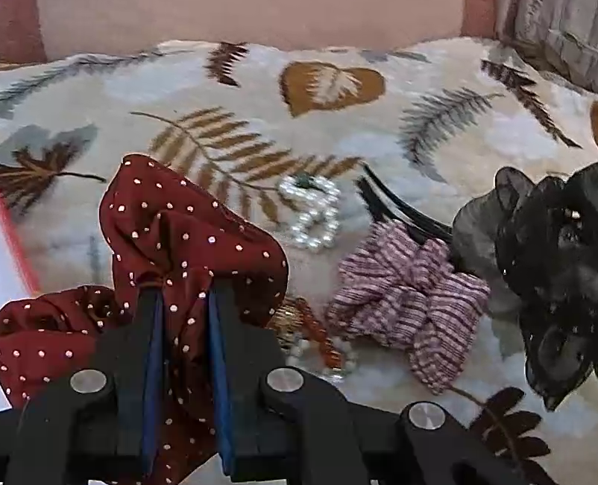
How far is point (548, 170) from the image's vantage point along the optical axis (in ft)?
1.30

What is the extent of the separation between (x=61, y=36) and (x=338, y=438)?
56.7 cm

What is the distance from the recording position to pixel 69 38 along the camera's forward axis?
1.544 ft

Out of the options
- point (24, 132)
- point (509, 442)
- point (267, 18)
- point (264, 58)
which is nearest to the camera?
point (509, 442)

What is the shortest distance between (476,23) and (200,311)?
0.74 meters

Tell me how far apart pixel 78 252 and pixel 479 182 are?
0.32m

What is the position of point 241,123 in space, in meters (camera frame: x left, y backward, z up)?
(0.049, -0.383, 0.102)

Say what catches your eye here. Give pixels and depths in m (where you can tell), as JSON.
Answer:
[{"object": "pearl bracelet", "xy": [310, 207]}, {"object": "plaid pink scrunchie", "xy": [407, 300], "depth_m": 0.235}, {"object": "leaf-patterned blanket", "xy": [340, 106], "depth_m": 0.432}, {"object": "black headband", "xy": [400, 207]}, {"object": "dark red polka-dot scrunchie", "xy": [183, 226], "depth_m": 0.118}]

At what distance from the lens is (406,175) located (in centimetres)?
35.9

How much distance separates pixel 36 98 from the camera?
0.37 m

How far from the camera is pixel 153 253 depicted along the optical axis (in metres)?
0.11

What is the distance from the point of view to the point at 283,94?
1.402ft

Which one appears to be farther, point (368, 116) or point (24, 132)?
point (368, 116)

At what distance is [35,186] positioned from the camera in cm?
28.1

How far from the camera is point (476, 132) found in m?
0.44

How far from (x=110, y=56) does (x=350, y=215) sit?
1.191 feet

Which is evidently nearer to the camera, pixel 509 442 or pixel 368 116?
pixel 509 442

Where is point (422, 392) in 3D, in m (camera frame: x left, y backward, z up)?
(-0.068, -0.229, -0.080)
